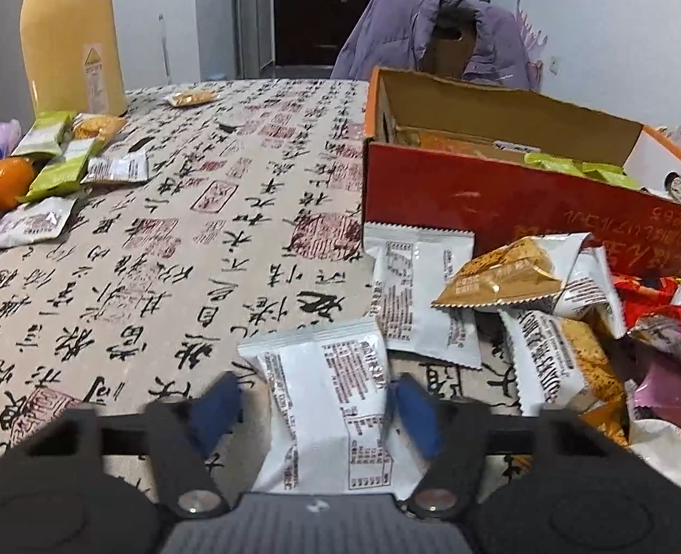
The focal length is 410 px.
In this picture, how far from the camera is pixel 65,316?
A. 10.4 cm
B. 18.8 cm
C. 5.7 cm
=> B
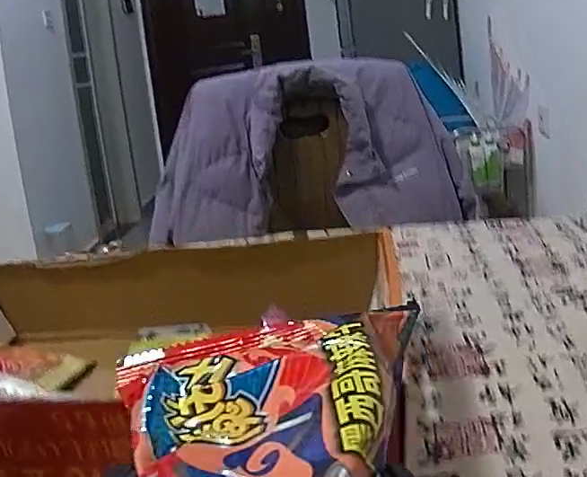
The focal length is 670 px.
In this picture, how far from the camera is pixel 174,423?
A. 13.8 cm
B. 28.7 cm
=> A
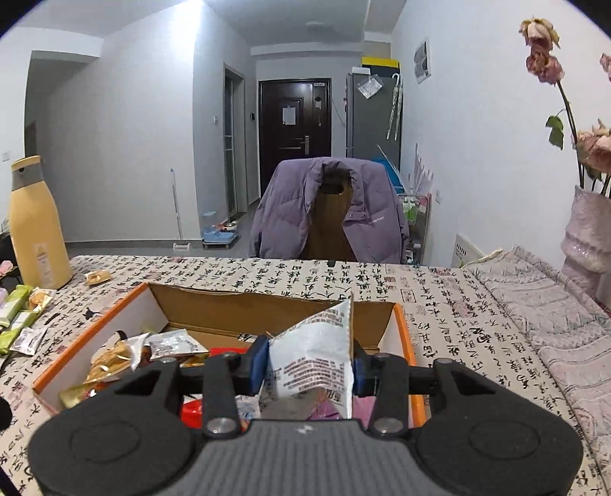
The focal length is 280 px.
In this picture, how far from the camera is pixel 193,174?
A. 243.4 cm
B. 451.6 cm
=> A
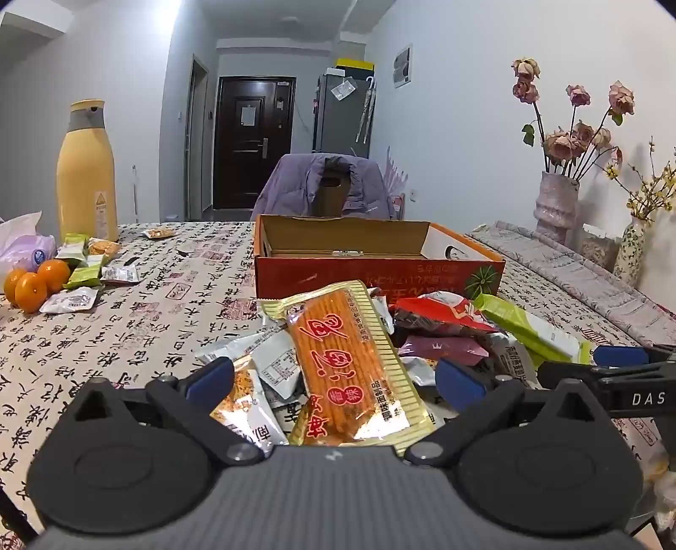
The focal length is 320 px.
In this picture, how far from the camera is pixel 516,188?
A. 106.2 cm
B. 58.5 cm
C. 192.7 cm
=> A
